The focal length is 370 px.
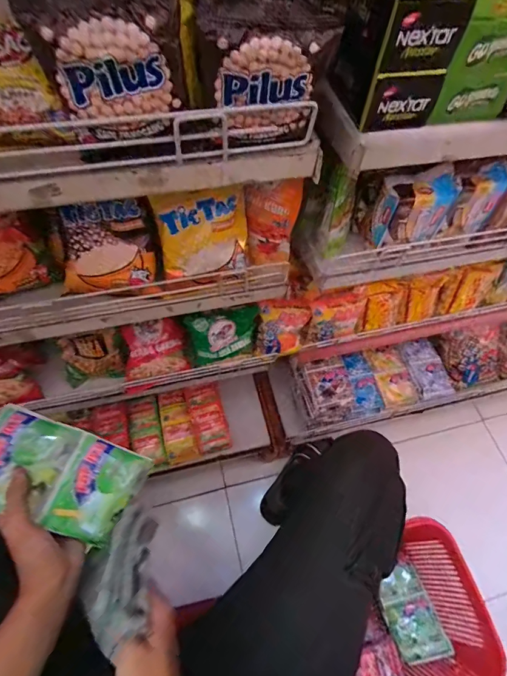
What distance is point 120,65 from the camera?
250 mm

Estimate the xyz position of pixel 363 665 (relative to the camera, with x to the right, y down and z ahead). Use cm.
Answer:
(21.0, 62.4, 69.7)

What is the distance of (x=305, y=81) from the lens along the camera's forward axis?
0.28 meters

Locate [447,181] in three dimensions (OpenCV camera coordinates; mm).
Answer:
(239, -193, 450)

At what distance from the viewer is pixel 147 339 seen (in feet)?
2.14

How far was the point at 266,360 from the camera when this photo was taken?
0.70m

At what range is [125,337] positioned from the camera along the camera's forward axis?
2.087 ft

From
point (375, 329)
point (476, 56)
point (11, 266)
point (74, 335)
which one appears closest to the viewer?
point (476, 56)

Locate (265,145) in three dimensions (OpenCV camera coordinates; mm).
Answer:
(11, -173, 328)

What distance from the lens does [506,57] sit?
32.5 cm

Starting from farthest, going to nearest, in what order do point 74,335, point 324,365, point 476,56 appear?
1. point 324,365
2. point 74,335
3. point 476,56

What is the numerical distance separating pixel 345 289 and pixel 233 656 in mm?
535

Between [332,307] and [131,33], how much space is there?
0.48 metres

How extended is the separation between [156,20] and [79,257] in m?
0.27

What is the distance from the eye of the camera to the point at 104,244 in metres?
0.43

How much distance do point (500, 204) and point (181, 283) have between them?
44.5 cm

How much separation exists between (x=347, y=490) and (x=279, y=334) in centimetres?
28.8

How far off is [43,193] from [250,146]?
7.15 inches

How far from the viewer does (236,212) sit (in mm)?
436

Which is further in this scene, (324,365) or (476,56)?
(324,365)

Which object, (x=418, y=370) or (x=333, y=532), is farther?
(x=418, y=370)

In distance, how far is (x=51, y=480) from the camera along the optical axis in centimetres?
36.9

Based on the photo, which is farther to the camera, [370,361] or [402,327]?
[370,361]
